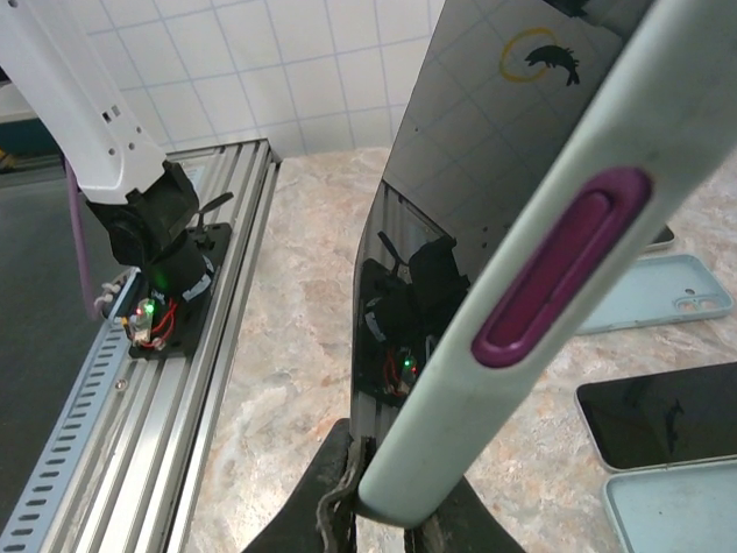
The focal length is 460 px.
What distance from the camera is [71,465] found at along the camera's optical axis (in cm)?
39.3

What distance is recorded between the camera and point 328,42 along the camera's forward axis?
63.0cm

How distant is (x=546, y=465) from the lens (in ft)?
1.086

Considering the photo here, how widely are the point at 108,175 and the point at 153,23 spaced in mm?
356

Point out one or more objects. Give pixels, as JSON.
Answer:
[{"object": "phone", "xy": [462, 171]}]

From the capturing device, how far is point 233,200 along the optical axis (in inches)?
24.96

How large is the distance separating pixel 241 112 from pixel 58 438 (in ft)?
1.650

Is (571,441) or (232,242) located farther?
(232,242)

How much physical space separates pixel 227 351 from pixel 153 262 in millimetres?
114

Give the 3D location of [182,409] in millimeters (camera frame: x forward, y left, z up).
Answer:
(412, 169, -120)

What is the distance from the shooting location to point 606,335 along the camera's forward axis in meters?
0.397

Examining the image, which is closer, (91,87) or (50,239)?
(91,87)

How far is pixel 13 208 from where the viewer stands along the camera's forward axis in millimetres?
726

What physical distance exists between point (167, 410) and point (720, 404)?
454mm

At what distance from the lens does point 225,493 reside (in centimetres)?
35.5

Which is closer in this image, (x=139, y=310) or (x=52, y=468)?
(x=52, y=468)

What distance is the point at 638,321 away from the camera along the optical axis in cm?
39.2

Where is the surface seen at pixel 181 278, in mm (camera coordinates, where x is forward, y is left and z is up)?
(480, 197, -2)
